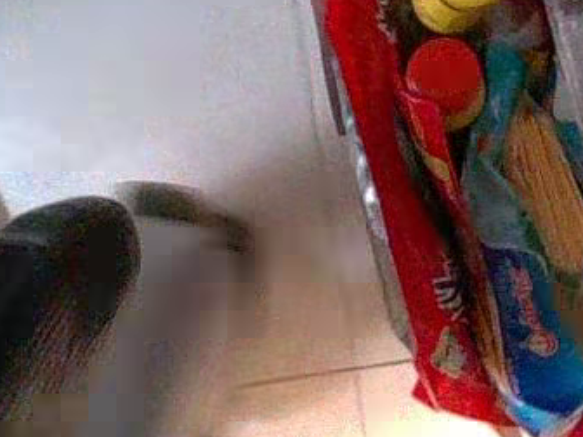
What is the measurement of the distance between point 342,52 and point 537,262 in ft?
0.46

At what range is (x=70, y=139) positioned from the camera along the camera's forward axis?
24.96 inches

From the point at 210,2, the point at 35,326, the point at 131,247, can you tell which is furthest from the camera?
the point at 210,2

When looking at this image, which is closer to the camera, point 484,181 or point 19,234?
point 19,234

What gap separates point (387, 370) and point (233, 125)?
27.6cm

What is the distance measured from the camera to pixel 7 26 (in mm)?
624

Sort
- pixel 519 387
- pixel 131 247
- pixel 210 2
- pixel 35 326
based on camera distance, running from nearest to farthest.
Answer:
pixel 35 326
pixel 131 247
pixel 519 387
pixel 210 2

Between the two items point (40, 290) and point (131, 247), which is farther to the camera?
point (131, 247)

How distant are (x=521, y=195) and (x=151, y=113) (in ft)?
1.21

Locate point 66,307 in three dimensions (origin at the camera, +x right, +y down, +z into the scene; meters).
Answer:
(-0.025, 0.010, 0.080)

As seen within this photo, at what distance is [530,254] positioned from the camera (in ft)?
1.09

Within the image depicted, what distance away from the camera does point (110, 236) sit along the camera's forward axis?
0.10 metres

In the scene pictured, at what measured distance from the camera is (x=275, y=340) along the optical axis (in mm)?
678

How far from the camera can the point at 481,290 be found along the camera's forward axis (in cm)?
33.5

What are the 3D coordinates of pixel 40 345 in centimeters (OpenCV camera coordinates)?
(-2.6, 1.3, 7.3)

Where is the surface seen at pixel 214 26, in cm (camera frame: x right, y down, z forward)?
(-6.8, -17.0, 61.9)

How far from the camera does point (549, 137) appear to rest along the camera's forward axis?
1.213 feet

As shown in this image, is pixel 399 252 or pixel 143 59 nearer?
pixel 399 252

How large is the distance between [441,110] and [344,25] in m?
0.07

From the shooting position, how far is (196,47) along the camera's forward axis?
622 mm

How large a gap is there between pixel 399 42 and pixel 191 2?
0.31 meters

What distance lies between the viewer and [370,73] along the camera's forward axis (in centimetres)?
35.7

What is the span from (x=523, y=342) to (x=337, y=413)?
0.39 metres
